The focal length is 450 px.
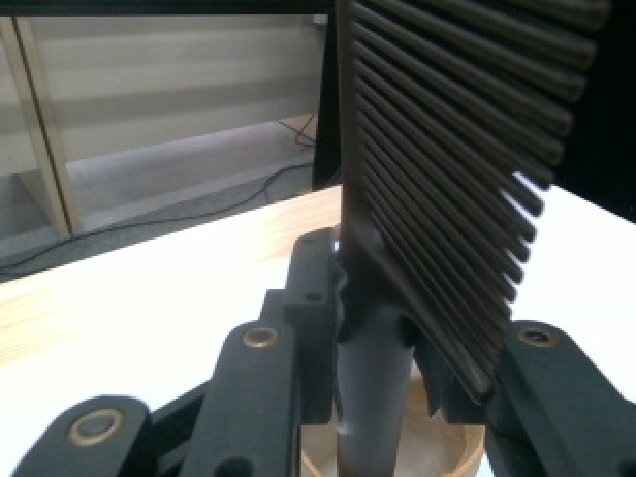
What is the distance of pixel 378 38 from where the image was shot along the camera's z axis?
6.9 cm

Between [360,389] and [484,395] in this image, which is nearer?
[484,395]

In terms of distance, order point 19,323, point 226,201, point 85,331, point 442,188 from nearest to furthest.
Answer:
point 442,188, point 85,331, point 19,323, point 226,201

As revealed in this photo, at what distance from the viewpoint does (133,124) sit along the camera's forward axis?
134.7 cm

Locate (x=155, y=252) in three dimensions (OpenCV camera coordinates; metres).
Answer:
(-0.132, 0.012, 0.368)

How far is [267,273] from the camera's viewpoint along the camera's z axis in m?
0.33

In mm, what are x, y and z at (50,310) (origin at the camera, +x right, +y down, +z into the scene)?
(-180, 49, 306)

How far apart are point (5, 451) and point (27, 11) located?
2.530 feet

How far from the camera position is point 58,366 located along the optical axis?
9.83 inches

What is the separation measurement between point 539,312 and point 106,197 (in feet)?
4.88

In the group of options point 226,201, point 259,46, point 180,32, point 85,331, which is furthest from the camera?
point 226,201

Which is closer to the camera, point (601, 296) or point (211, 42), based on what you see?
point (601, 296)

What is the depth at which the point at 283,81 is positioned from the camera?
1.60m

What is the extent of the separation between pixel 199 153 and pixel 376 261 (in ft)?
5.99

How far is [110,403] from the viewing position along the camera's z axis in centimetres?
6.0

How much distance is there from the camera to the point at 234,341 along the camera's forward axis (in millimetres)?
72

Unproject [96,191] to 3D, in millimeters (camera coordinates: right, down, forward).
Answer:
(-748, -161, 1531)

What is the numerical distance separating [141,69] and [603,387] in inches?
55.94

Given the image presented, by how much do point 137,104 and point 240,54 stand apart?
36.2 centimetres

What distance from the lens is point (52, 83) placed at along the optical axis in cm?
116.1

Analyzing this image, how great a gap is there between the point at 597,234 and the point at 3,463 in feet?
1.57

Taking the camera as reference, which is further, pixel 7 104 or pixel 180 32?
pixel 180 32

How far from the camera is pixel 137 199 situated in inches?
60.33
